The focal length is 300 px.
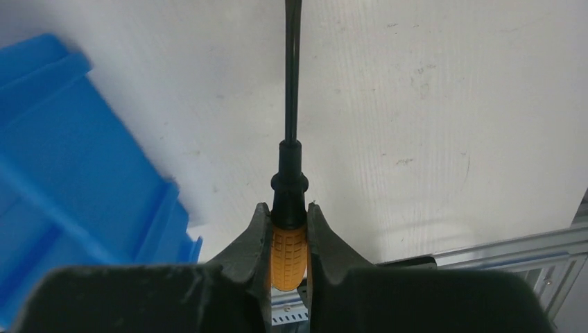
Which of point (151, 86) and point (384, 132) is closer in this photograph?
point (151, 86)

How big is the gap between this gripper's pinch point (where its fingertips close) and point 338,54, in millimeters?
143

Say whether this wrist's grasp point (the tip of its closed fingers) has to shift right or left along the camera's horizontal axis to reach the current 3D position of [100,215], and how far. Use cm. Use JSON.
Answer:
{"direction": "left", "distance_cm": 13.6}

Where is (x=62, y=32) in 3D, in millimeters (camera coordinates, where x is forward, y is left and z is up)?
(219, 171, 100)

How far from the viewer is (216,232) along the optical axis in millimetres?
357

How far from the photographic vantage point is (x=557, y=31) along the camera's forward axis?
0.23 meters

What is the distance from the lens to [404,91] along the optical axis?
0.847 feet

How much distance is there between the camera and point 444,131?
0.934ft

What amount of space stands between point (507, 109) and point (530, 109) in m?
0.02

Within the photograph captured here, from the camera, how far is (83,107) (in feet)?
0.74

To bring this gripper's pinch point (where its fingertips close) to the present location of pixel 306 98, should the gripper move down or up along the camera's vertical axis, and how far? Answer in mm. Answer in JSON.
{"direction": "up", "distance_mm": 78}

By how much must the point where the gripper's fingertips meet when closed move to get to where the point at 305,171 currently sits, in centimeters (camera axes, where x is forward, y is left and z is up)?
(15.6, -1.2, 1.5)

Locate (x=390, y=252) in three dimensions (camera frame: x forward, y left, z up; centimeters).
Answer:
(39.6, -12.7, -11.1)

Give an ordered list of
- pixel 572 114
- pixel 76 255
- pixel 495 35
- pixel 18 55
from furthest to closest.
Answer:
1. pixel 76 255
2. pixel 572 114
3. pixel 495 35
4. pixel 18 55

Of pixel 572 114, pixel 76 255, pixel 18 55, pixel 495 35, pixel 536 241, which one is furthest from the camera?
pixel 536 241

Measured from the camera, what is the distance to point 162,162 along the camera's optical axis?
11.52 inches

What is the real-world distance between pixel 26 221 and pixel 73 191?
0.16m

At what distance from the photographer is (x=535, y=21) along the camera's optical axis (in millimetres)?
230

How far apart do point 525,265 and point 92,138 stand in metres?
0.55

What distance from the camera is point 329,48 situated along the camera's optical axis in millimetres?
233

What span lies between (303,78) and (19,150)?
0.19 metres

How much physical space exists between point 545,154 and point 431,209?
12.6 centimetres

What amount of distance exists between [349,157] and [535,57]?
174 mm

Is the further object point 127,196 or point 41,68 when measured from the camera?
point 127,196

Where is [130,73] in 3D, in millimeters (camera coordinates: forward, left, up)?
(239, 132, 77)

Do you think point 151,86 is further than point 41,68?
Yes

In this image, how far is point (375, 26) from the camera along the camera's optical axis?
0.23 meters
